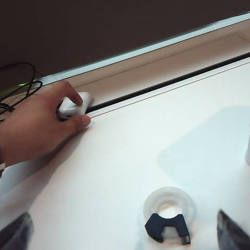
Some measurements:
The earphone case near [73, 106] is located 29 centimeters from the end effector's fingertips.
